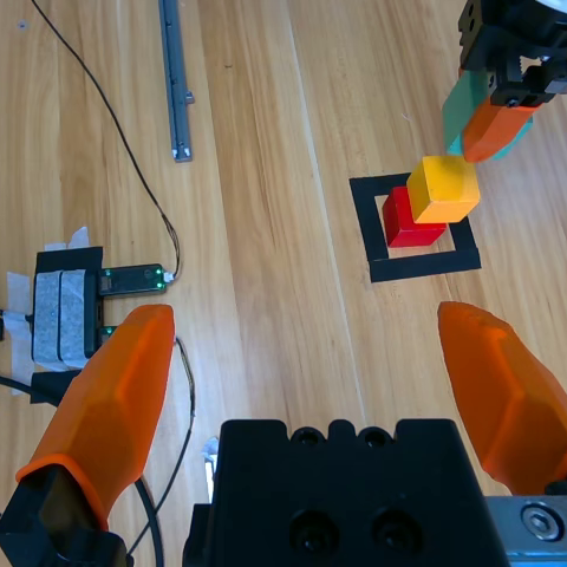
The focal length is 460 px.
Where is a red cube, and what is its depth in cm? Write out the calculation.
Location: (403, 233)
Endpoints: (384, 204), (429, 245)
Size in pixels = sqrt((429 - 384)**2 + (245 - 204)**2) = 61 px
True size ~ 5.3 cm
Distance = focal length * true size / size in pixels = 460 * 5.3 / 61 = 40.0 cm
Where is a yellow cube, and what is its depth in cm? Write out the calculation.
Location: (443, 188)
Endpoints: (409, 194), (477, 183)
Size in pixels = sqrt((477 - 409)**2 + (194 - 183)**2) = 69 px
True size ~ 5.1 cm
Distance = focal length * true size / size in pixels = 460 * 5.1 / 69 = 34.0 cm
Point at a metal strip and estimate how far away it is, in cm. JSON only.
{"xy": [180, 97], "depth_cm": 43.0}
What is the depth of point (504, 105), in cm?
24.5
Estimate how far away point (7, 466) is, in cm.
35.6
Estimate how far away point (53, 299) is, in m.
0.371
